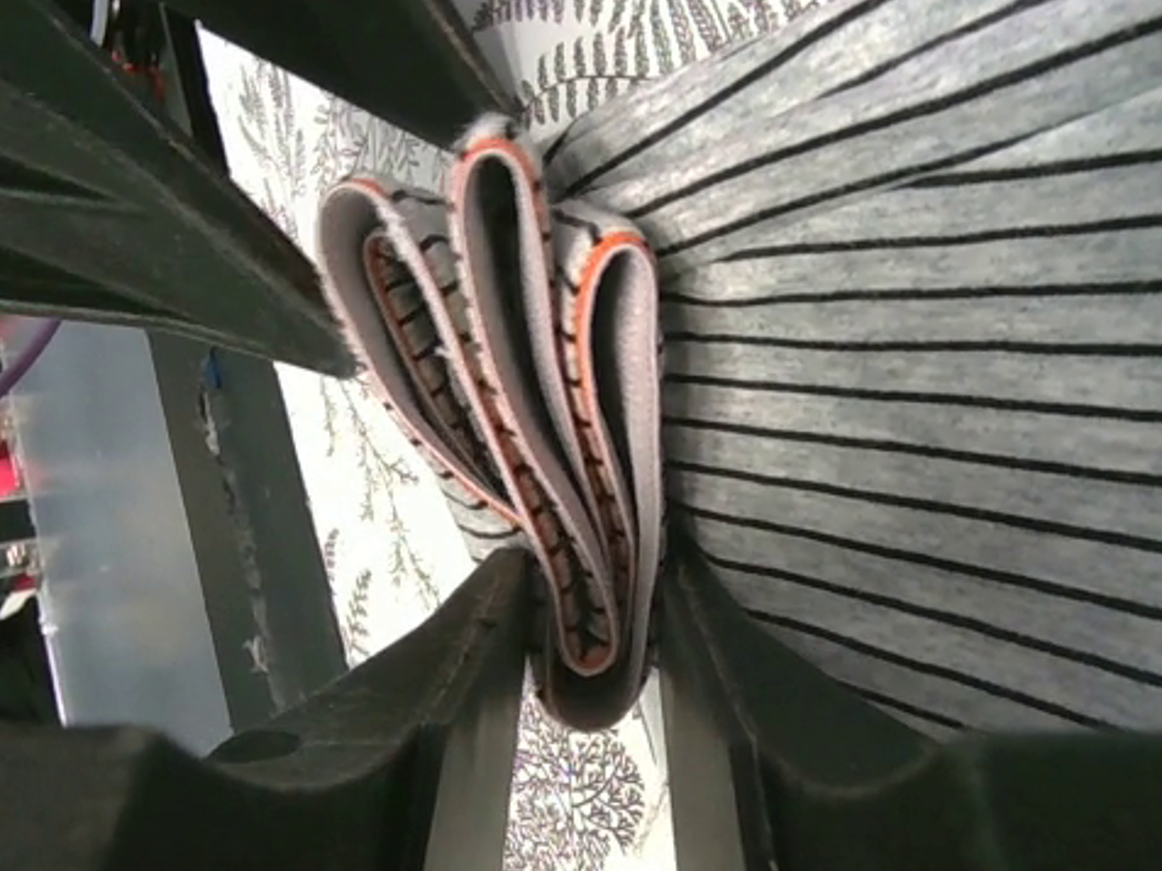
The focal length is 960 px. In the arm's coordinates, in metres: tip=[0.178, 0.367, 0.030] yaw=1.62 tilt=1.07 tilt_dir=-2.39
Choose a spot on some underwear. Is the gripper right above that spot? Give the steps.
Underwear: pixel (587, 555)
Where the gripper would land: (632, 557)
Error right in the image ≈ 0.012 m (as if seen from straight overhead; perspective puts the point's pixel left of the landing spot)
Error up in the image ≈ 0.006 m
Image right, in the arm's axes = (cos(yaw), sin(yaw)) = (cos(1.62), sin(1.62)) = (-0.049, 0.999)
Image up, in the arm's axes = (-sin(yaw), cos(yaw)) = (-0.999, -0.049)
Move = error right × image right + error up × image up = 0.012 × (-0.049, 0.999) + 0.006 × (-0.999, -0.049) = (-0.007, 0.012) m
Goal = tip + move = (0.178, 0.367) + (-0.007, 0.012) = (0.171, 0.379) m
Length of the move = √((-0.007)² + 0.012²) = 0.014 m
Lined up (within 0.02 m)? 0.014 < 0.02, so yes
